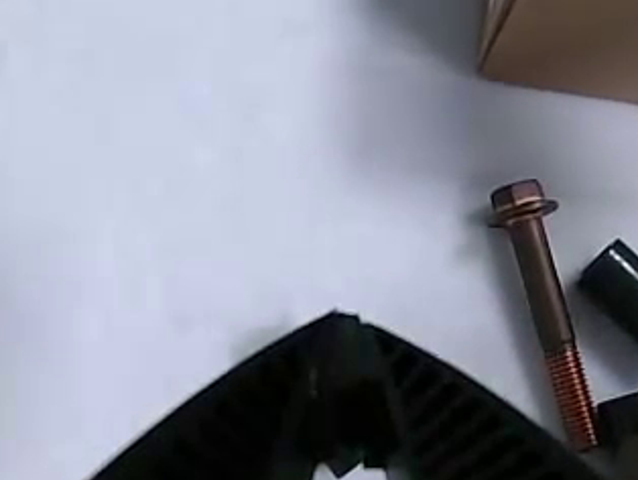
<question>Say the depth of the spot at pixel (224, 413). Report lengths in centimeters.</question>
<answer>Estimated at 11.3 centimeters.</answer>
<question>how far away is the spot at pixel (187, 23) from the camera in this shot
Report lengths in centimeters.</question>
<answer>It's about 27.6 centimeters away.</answer>
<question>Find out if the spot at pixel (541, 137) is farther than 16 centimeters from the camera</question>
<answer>Yes</answer>
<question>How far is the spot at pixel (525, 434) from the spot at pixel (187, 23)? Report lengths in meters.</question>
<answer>It comes to 0.202 meters.</answer>
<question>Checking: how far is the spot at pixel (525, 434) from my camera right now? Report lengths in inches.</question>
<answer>About 4.2 inches from the camera.</answer>
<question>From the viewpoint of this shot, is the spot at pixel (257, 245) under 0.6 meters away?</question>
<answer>Yes</answer>
